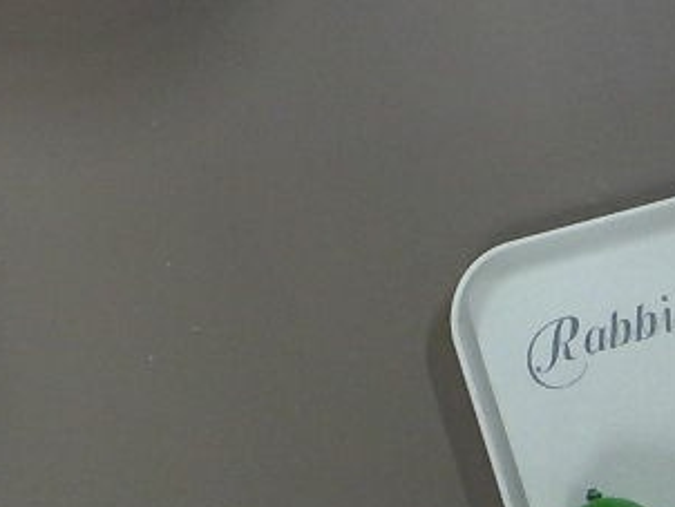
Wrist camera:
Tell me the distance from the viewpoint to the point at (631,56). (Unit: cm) 47.8
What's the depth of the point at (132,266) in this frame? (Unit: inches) 17.4
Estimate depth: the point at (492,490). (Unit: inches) 17.2
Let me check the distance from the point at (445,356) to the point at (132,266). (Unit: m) 0.138
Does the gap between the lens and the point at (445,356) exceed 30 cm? Yes
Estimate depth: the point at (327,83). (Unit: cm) 46.3
